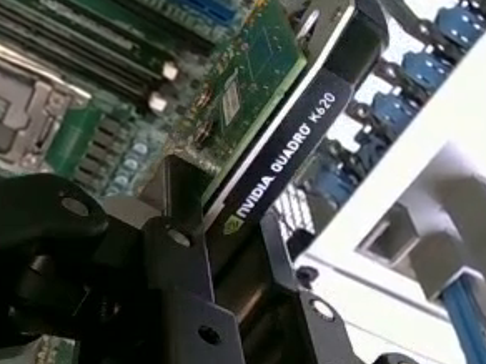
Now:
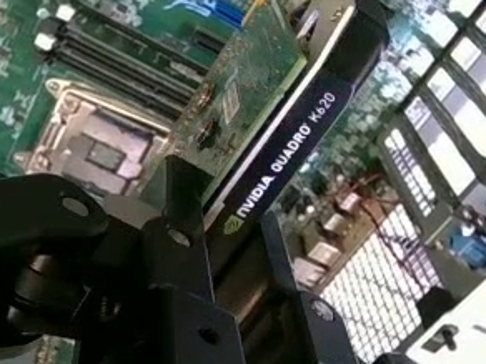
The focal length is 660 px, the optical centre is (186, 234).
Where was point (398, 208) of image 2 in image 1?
hidden
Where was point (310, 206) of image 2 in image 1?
hidden
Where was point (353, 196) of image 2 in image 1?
hidden
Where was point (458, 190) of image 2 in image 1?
hidden
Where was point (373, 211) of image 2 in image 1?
hidden
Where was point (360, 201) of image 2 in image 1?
hidden
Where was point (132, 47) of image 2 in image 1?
out of view
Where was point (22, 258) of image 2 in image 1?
on the gripper
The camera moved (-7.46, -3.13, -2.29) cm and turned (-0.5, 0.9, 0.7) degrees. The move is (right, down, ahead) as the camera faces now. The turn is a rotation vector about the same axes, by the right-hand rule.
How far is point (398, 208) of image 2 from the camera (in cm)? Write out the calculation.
Match in image 1: hidden, so can't triangulate
Depth by eye ~ 39.1 cm
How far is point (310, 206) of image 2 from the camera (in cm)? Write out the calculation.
Match in image 1: hidden, so can't triangulate
Depth by eye ~ 42.6 cm
